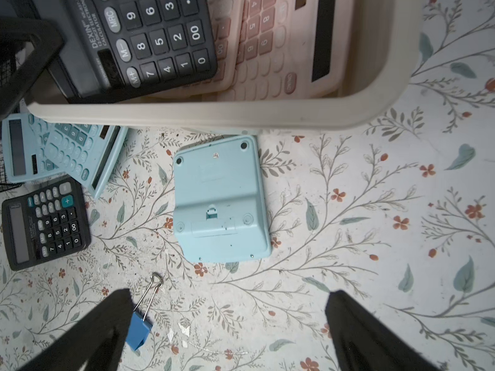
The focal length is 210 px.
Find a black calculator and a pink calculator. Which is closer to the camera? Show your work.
Black calculator: at (46, 232), depth ≈ 36.5 cm
Pink calculator: at (294, 33), depth ≈ 18.8 cm
Compare the depths: 18.8 < 36.5
Closer to the camera: pink calculator
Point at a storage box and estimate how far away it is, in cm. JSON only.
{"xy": [385, 28], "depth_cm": 10.1}
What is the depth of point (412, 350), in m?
0.07
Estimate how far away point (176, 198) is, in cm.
28.6
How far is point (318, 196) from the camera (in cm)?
24.3
